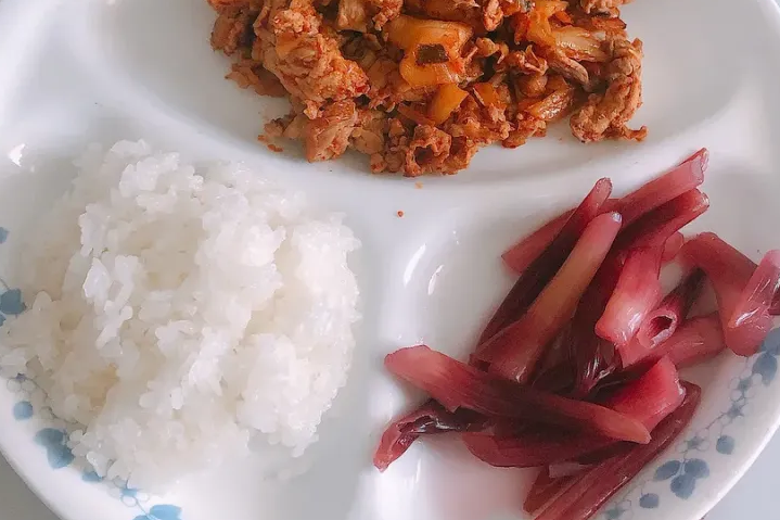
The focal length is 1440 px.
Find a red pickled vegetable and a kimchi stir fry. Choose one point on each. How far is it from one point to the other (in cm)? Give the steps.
Red pickled vegetable: pixel (506, 396), depth ≈ 42.4 cm
Kimchi stir fry: pixel (424, 20), depth ≈ 45.2 cm
Offset across the image ≈ 11.5 cm
Depth offset = 45.2 − 42.4 = 2.8 cm
Straight-line distance = √(offset across the image² + depth offset²) = √(11.5² + 2.8²) = 11.8 cm
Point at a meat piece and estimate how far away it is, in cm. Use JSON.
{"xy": [303, 42], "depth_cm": 43.8}
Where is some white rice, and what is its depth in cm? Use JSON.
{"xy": [183, 314], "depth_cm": 41.5}
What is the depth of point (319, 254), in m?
0.432
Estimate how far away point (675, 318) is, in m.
0.438
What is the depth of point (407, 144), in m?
0.456
